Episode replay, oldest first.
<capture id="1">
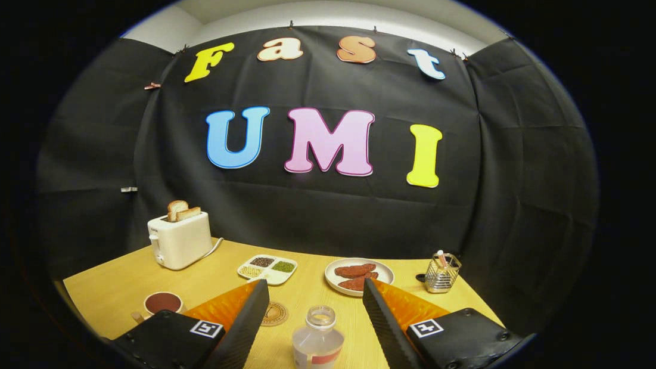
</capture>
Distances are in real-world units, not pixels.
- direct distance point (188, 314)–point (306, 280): 0.439 metres.
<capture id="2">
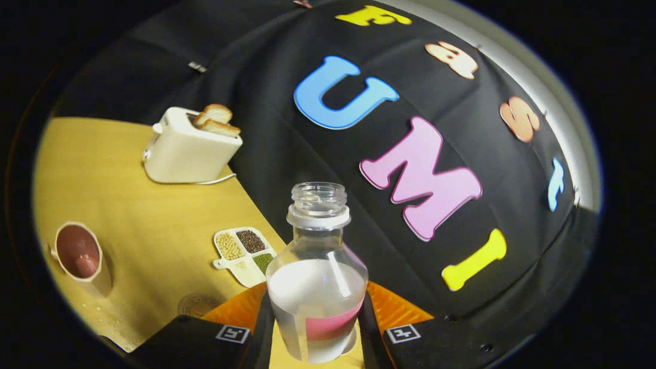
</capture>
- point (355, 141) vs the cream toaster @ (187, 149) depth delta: 0.268 metres.
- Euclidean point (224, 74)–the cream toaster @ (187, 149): 0.686 metres.
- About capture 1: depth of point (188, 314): 0.062 metres.
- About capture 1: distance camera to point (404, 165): 0.743 metres.
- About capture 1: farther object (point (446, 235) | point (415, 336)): Point (446, 235).
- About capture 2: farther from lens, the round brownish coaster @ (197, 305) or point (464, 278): Point (464, 278).
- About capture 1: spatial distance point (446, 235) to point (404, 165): 0.420 metres.
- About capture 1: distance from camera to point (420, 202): 0.743 metres.
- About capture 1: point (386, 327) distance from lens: 0.071 metres.
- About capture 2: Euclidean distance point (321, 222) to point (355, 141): 0.535 metres.
